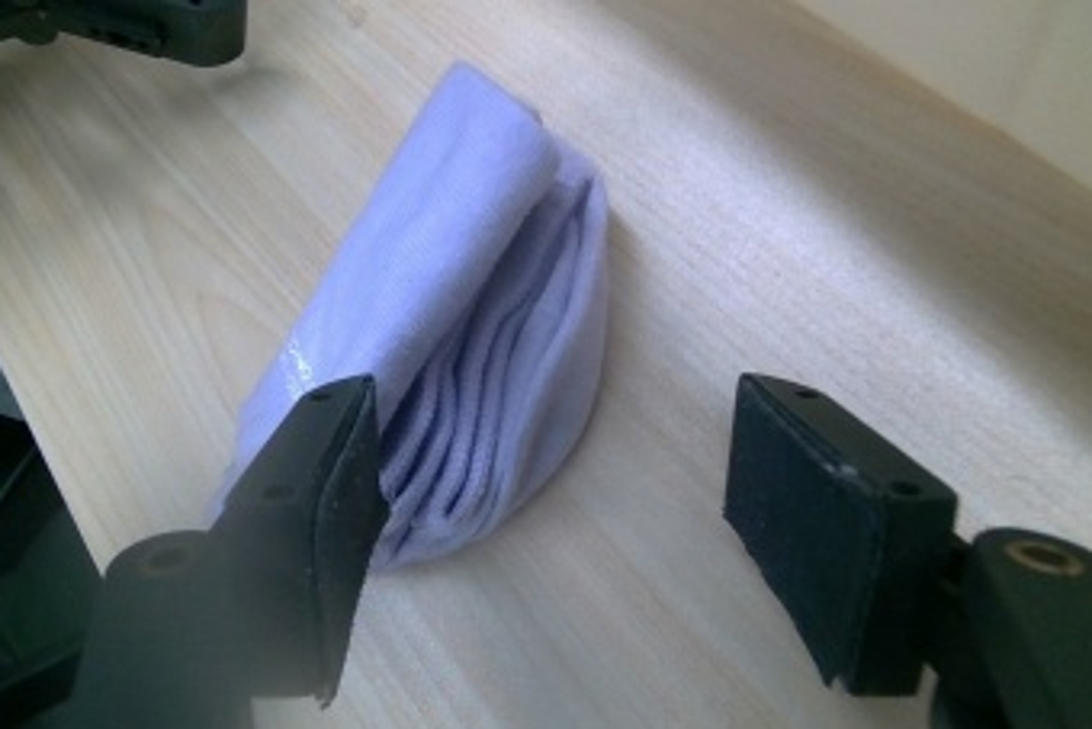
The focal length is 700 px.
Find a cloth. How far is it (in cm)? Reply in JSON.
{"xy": [457, 303], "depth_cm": 11.7}
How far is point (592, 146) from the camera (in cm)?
14.1
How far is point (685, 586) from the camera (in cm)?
12.0
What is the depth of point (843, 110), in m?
0.121
